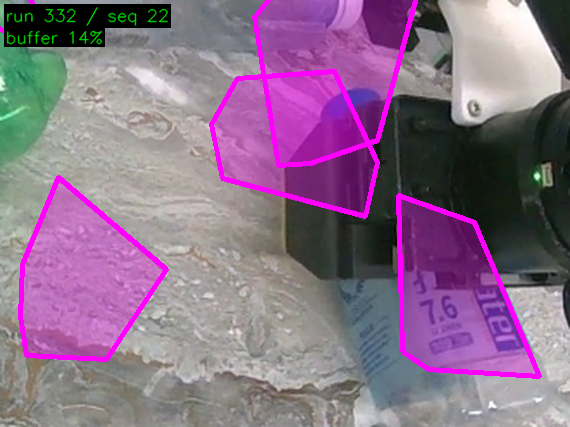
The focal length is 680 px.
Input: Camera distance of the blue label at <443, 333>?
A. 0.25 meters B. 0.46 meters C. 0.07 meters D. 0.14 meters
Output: A.
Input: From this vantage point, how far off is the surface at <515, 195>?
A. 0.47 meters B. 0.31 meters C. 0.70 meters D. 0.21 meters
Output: D.
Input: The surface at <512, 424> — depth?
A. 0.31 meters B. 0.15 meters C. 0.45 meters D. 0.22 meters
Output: A.
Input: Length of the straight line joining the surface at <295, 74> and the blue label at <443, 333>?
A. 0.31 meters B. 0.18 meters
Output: B.
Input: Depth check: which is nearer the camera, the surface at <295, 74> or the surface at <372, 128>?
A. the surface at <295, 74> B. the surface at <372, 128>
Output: B.
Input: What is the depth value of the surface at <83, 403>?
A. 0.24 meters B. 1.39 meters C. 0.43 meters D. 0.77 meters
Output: A.
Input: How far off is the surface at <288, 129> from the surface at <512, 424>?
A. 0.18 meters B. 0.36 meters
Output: A.
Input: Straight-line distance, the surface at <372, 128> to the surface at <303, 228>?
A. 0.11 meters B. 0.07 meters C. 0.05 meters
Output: C.
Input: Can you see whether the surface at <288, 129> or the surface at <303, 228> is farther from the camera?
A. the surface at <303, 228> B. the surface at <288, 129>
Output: B.
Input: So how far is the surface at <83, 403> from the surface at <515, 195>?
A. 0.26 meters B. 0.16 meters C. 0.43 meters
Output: B.
